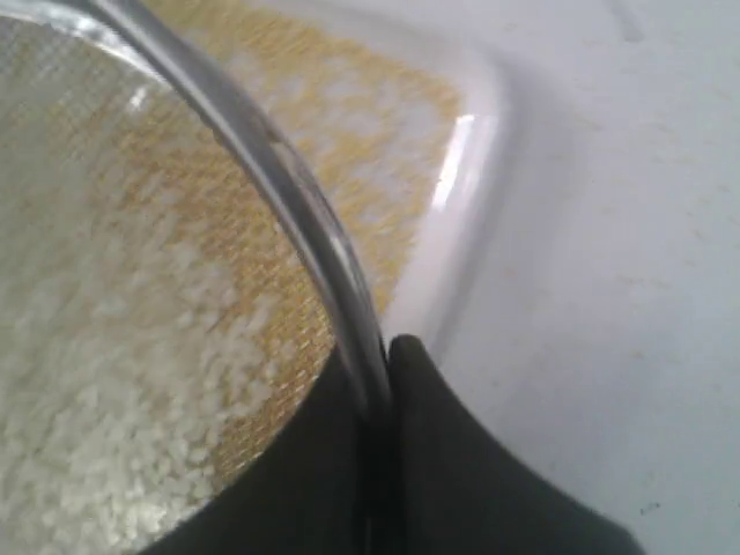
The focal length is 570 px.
Prompt: I'm wondering how far the surface at (431,441) is from the surface at (738,236). Report lengths in inches. Round it.
Response: Around 7 inches

Prompt: camera distance: the surface at (431,441) less than the surface at (448,300)? Reply YES or NO.
Response: YES

Prompt: Say the depth of the surface at (704,413). Report lengths in inches. Round it.
Response: Around 8 inches

Prompt: How far apart, point to point, are the surface at (636,66) and the surface at (704,413)? Report lengths in inches. Round it.
Response: Around 5 inches

Prompt: How much distance separates the camera from the surface at (636,66)? Report lengths in inches. Round it.
Response: Around 8 inches

Prompt: What distance separates the surface at (313,71) from the camera? Report lengths in inches. Round it.
Response: Around 8 inches

Prompt: For this image, determine the depth of the surface at (709,439). Report lengths in inches. Round it.
Response: Around 8 inches

Prompt: Calculate the distance from the surface at (448,300) to the surface at (313,71). Report lengths in inches. Round it.
Response: Around 4 inches

